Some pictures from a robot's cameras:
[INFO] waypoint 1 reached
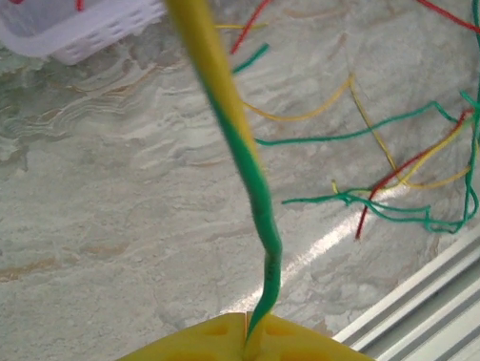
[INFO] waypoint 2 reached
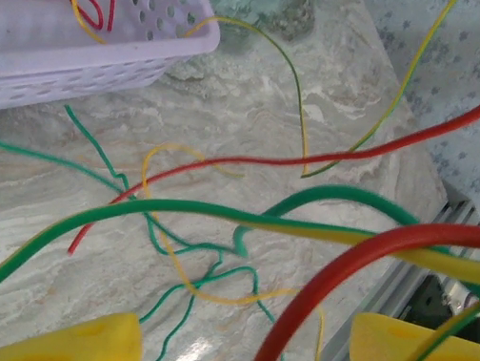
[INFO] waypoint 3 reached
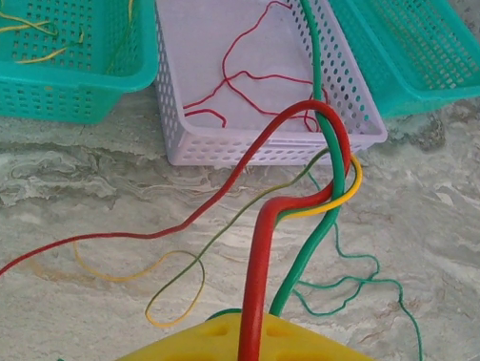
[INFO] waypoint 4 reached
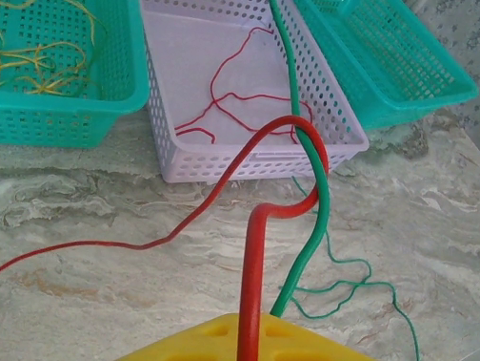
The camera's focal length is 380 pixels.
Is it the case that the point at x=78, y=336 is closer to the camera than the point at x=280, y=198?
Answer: yes
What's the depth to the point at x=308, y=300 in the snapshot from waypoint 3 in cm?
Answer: 39.0 cm
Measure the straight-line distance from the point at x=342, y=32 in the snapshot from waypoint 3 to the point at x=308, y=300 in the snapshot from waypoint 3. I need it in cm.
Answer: 35.3 cm
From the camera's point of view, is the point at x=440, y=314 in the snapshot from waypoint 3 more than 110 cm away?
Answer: no
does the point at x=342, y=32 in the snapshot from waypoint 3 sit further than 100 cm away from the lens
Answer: no
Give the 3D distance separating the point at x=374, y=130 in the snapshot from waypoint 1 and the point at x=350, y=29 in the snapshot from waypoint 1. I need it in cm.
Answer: 8.1 cm
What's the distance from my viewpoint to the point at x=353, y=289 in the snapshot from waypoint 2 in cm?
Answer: 38.8 cm
